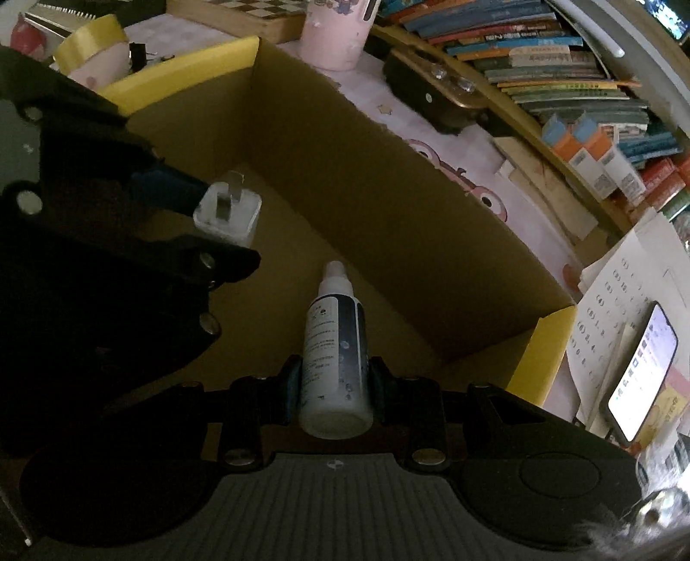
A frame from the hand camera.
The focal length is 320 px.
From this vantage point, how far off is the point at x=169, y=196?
12 centimeters
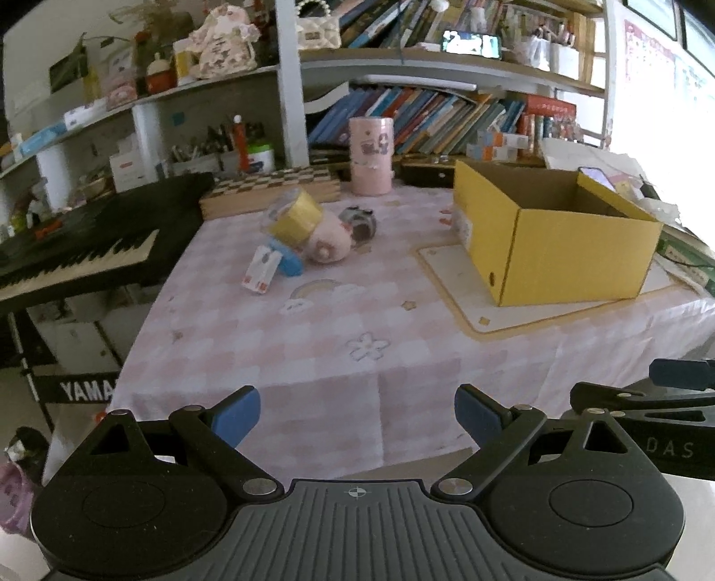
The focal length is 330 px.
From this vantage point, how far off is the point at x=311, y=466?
39 centimeters
